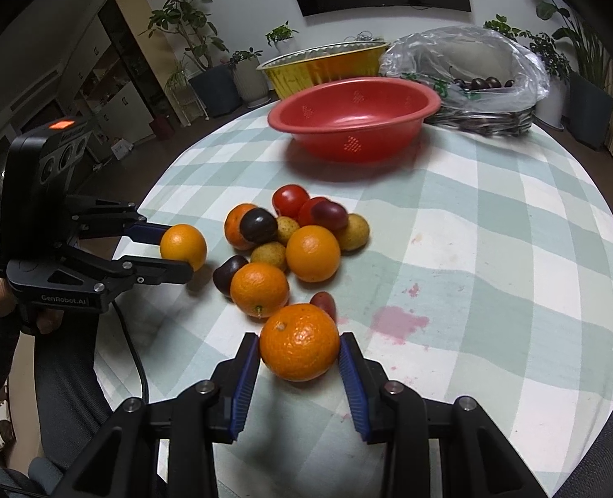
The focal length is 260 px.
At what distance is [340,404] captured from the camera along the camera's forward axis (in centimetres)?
11.7

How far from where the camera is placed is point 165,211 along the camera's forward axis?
0.304 meters

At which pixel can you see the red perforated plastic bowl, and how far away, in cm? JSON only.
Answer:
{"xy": [353, 112], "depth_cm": 32.0}

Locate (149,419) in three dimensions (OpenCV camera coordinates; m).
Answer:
(-0.049, 0.052, 0.055)

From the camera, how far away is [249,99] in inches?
79.04

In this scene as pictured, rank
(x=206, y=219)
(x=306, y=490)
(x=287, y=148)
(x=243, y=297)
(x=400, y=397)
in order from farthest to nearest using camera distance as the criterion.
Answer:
(x=287, y=148), (x=206, y=219), (x=243, y=297), (x=306, y=490), (x=400, y=397)

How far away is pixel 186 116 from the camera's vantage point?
2.400 m

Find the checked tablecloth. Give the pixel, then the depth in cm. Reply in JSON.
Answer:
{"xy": [484, 245], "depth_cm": 15.5}

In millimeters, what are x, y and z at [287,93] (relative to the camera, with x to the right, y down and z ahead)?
(-29, -265, 370)

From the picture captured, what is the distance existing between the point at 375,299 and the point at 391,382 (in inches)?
3.25

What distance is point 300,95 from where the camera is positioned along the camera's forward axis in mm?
300

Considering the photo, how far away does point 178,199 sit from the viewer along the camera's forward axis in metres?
0.313

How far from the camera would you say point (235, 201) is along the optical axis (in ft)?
0.873

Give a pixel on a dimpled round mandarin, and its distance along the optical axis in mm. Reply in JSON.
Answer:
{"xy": [299, 342], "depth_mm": 101}

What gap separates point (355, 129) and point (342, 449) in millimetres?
221

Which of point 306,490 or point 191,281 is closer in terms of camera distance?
point 306,490

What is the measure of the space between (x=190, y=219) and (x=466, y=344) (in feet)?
0.939

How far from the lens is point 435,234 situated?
17.1cm

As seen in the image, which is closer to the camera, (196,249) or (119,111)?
(196,249)

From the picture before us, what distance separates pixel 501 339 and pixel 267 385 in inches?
5.75
